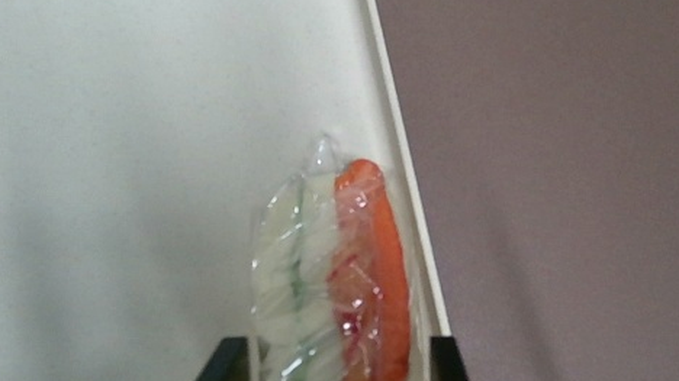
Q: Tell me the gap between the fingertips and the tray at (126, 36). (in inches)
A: It's 6.1 in.
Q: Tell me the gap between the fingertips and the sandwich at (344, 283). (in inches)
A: It's 1.2 in.
